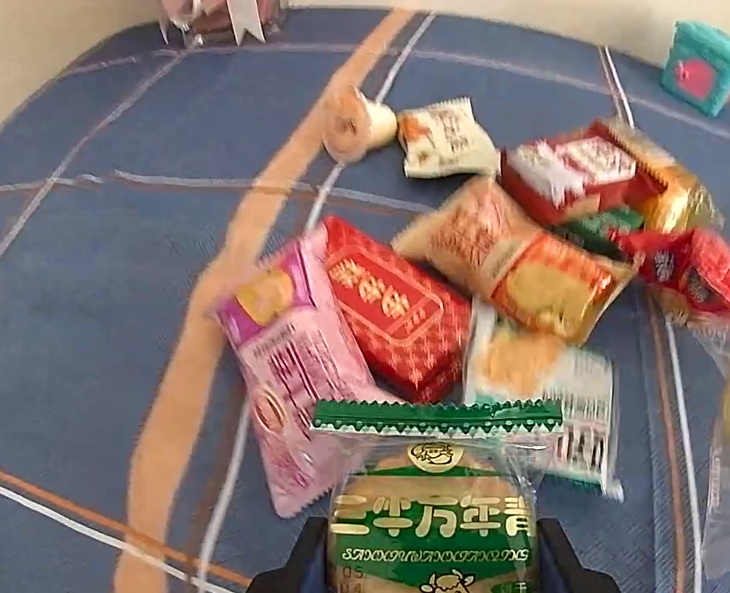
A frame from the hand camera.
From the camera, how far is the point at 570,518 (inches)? 6.4
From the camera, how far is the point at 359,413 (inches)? 4.8
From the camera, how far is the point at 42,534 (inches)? 6.4
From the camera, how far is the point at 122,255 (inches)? 10.4
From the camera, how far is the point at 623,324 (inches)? 8.8
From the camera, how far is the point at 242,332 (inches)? 7.4
